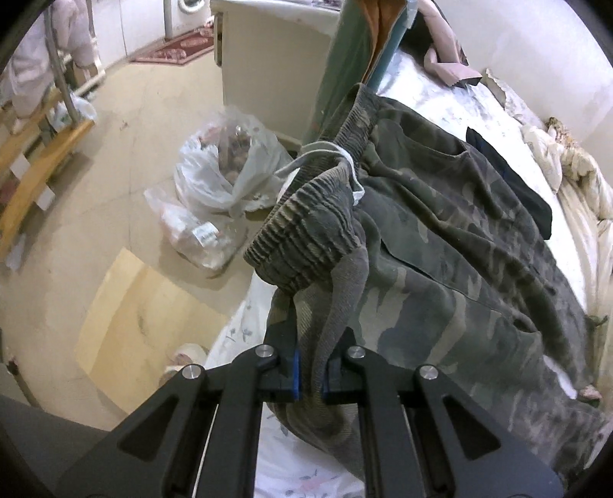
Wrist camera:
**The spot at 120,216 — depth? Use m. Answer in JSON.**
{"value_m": 0.624}

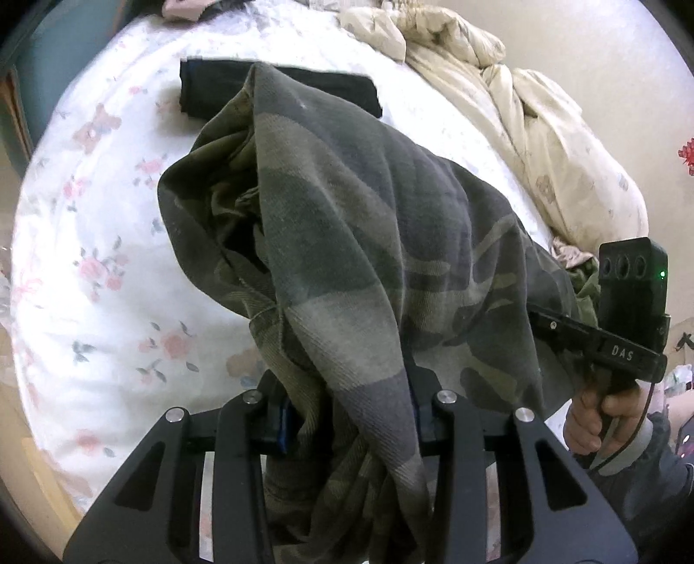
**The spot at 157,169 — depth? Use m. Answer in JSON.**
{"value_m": 0.200}

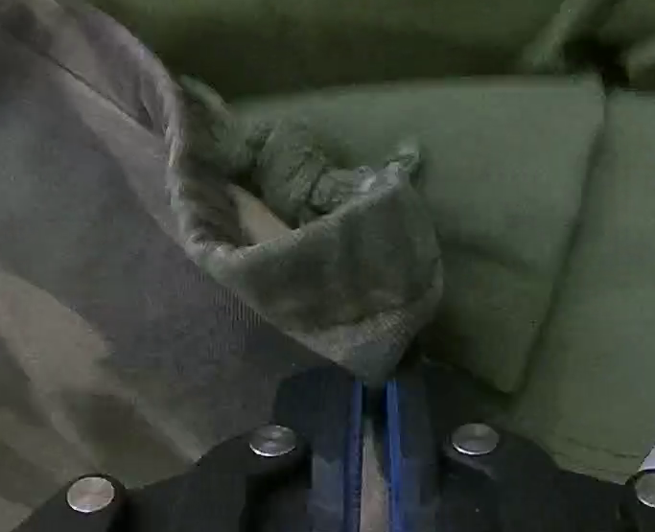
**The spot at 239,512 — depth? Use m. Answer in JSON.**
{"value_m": 0.071}

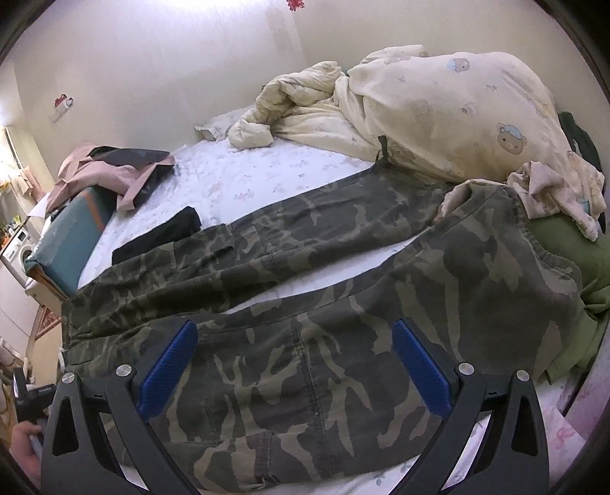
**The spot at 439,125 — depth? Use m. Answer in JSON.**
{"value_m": 0.331}

